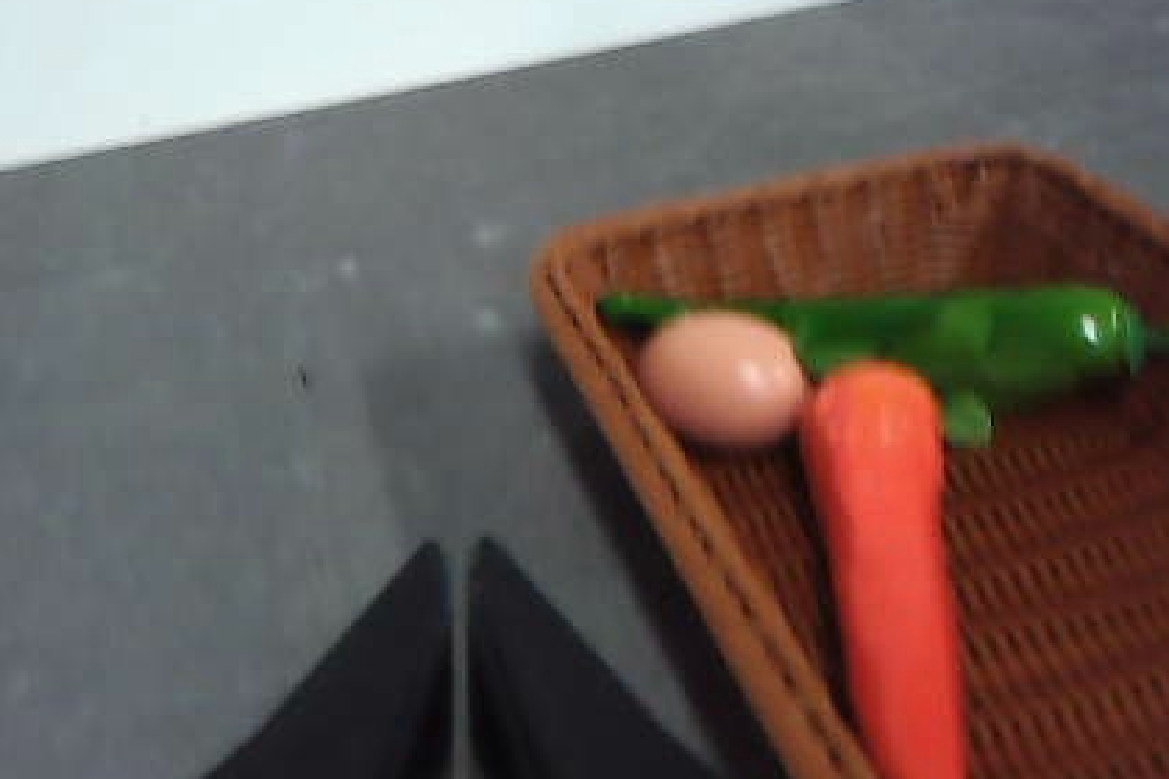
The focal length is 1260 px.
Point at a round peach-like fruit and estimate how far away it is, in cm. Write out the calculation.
Position in the image: (725, 376)
Edges: (723, 310), (723, 446)
Apparent span = 446 − 310 = 136 px
Real span ≈ 4.4 cm
Distance from the camera = focal length × real span ÷ apparent span = 1260 × 4.4 ÷ 136 = 40.8 cm
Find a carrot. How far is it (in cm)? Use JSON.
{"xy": [889, 577], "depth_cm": 32.1}
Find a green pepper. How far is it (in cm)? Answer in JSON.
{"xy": [969, 338], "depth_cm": 40.0}
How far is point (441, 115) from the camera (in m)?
0.75
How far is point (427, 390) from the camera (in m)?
0.50
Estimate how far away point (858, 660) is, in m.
0.31
